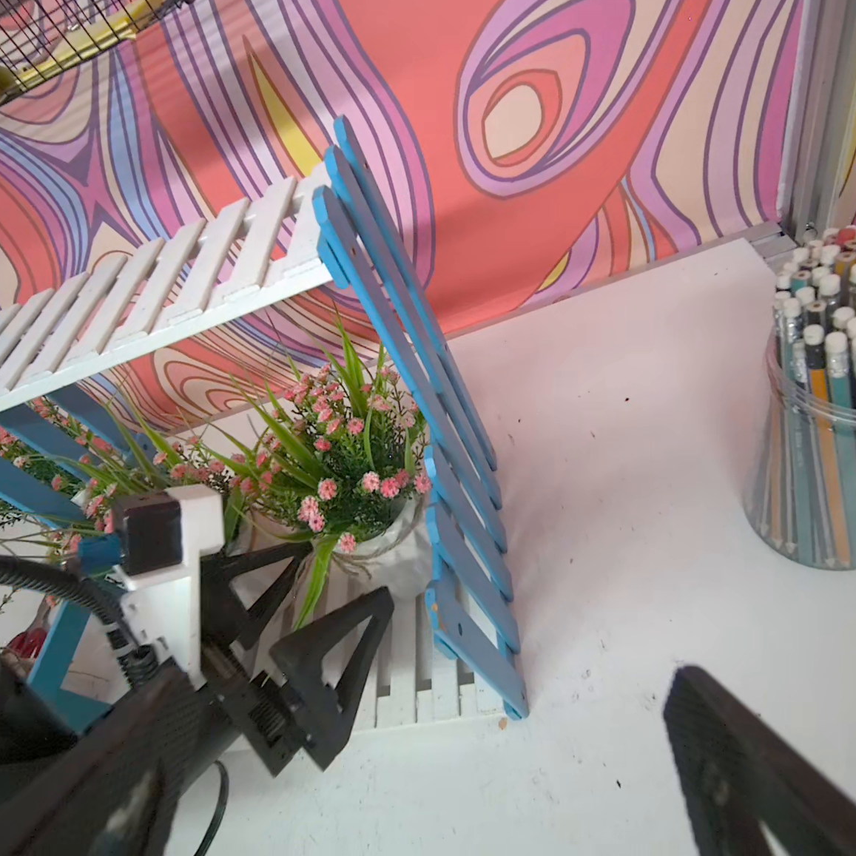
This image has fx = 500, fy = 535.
Prompt: How far are you from the pencil cup? Measure from the fingertips.
A: 9 cm
B: 26 cm
C: 5 cm
D: 15 cm
Response: B

